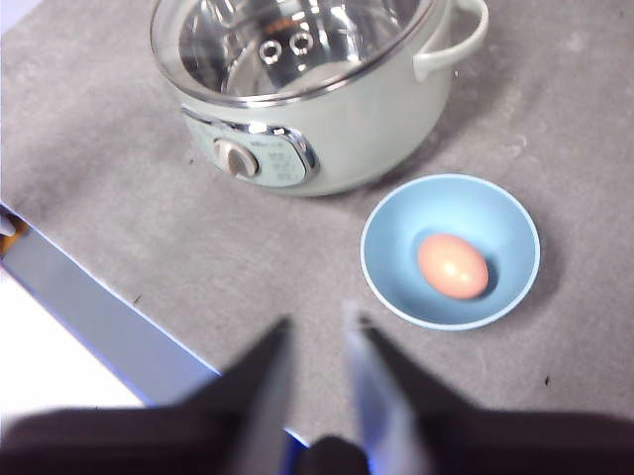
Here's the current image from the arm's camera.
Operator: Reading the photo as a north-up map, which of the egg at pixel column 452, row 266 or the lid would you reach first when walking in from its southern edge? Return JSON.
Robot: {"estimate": "the egg"}
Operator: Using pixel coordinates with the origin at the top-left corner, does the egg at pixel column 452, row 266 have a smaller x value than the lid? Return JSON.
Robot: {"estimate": "no"}
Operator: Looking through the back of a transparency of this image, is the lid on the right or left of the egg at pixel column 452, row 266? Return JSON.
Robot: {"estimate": "right"}
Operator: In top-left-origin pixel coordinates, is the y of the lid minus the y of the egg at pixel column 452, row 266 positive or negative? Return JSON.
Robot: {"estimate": "negative"}
